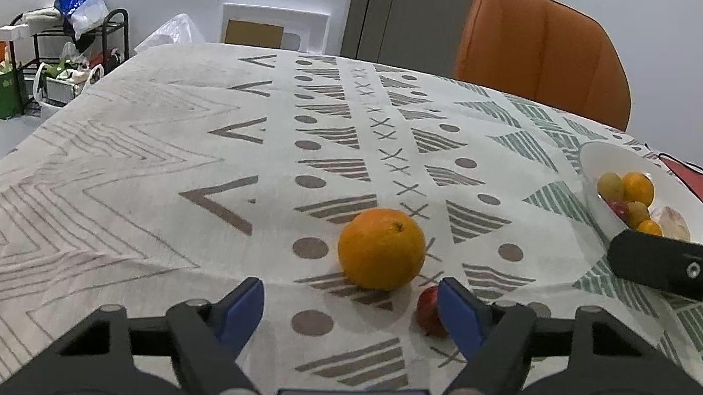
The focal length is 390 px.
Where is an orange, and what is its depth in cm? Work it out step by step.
Pixel: (381, 250)
Edges: (338, 244), (425, 253)
Apparent span = sqrt((425 - 338)^2 + (253 - 244)^2) = 87 px
Actual span ≈ 4.1 cm
Distance from the camera = focal length * actual span / apparent span = 390 * 4.1 / 87 = 18.4 cm
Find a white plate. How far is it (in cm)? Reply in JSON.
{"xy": [598, 157], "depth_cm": 31.3}
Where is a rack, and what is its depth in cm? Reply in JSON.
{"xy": [31, 70], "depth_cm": 141.5}
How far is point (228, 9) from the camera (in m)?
1.43
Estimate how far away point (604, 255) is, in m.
0.24
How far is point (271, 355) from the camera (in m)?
0.15
